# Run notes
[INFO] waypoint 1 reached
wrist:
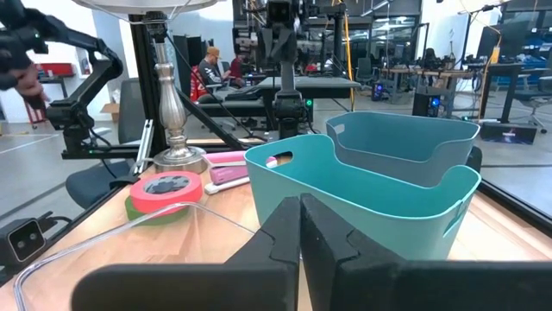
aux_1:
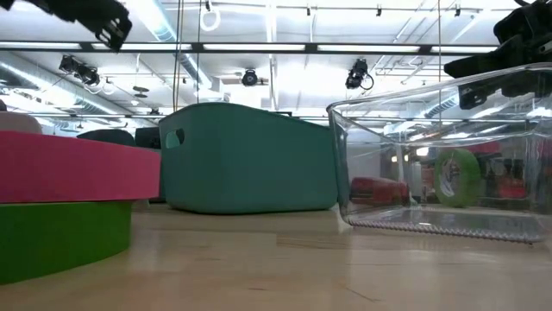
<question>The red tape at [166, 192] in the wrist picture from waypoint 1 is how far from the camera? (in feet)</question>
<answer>1.5</answer>
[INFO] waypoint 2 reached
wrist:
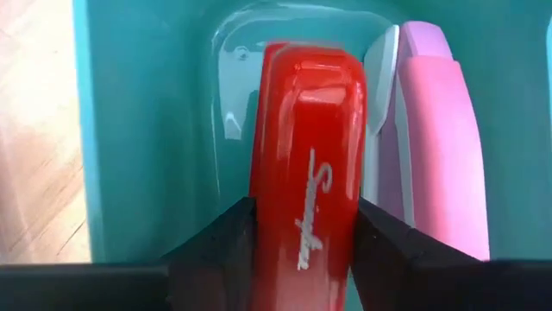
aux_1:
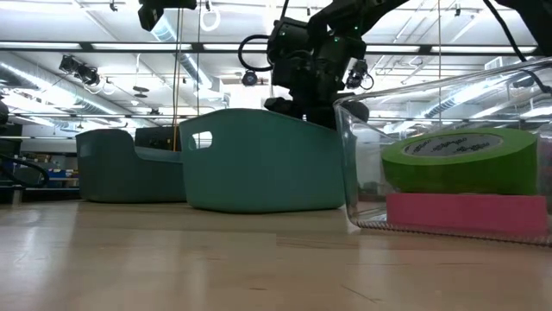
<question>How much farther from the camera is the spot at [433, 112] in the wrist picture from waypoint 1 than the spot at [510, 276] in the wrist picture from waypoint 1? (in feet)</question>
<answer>14.8</answer>
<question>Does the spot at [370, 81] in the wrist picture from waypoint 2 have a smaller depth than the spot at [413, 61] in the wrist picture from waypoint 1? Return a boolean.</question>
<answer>True</answer>
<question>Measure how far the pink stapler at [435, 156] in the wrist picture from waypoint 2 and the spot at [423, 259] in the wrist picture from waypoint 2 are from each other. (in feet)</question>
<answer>0.3</answer>
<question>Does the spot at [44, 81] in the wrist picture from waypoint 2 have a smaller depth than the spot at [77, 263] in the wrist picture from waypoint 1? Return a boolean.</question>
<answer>True</answer>
